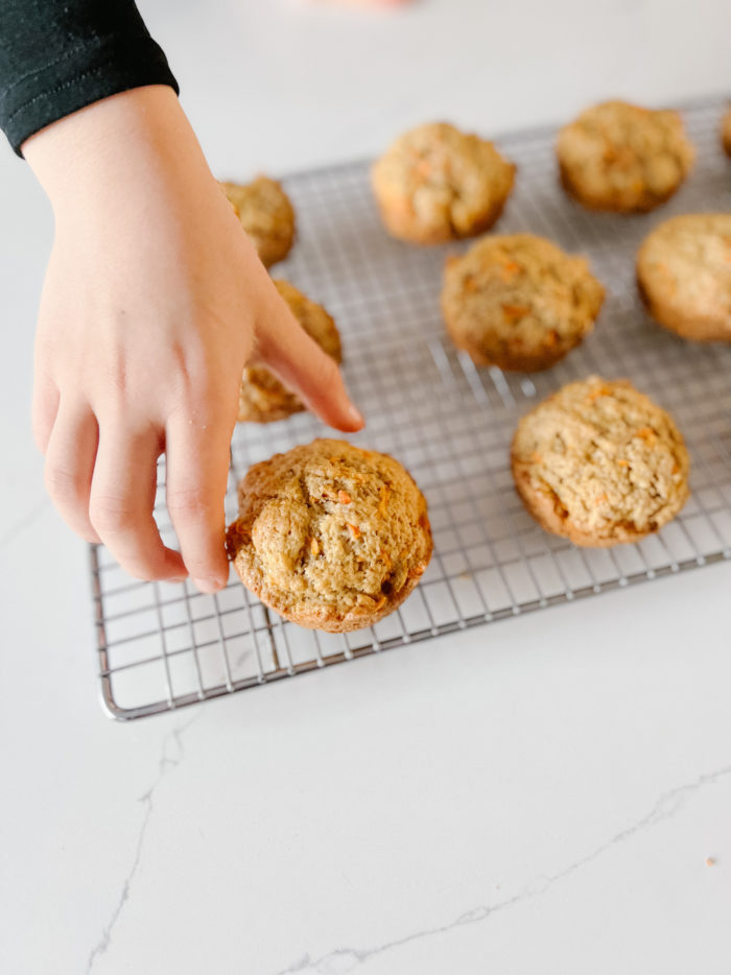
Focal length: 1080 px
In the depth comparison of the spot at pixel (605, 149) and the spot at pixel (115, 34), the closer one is the spot at pixel (115, 34).
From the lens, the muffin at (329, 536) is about 36.8cm away.
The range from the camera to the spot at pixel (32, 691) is 41.4cm.
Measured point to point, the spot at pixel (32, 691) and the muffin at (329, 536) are 13.9cm apart.
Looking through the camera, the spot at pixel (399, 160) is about 50.5cm away.
